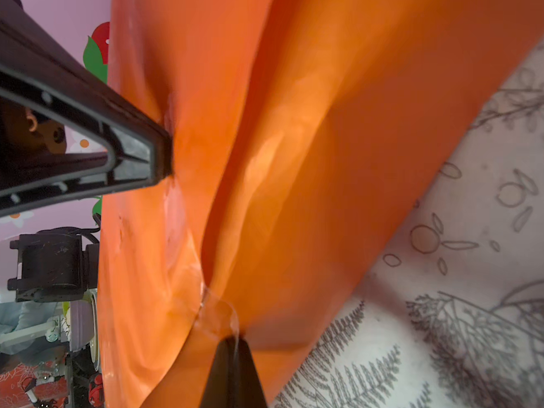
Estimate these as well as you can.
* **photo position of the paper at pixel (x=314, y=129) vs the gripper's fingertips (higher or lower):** higher
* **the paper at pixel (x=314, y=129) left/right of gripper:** right
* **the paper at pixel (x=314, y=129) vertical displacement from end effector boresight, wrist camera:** up by 75 mm
